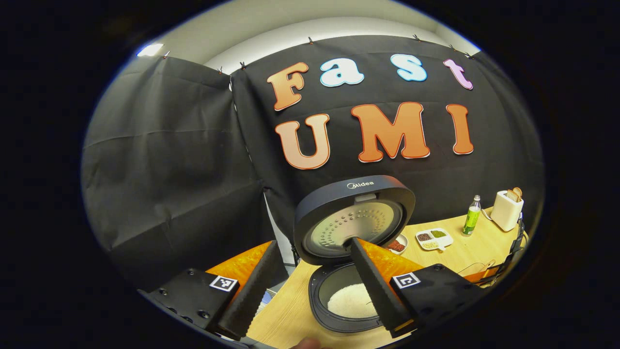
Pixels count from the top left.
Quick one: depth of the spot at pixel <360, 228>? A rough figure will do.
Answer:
Somewhere near 277 mm.
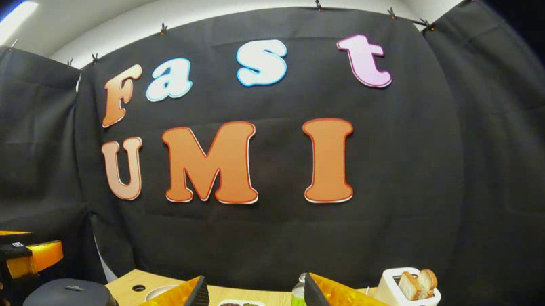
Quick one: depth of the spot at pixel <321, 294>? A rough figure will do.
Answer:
Somewhere near 102 mm.
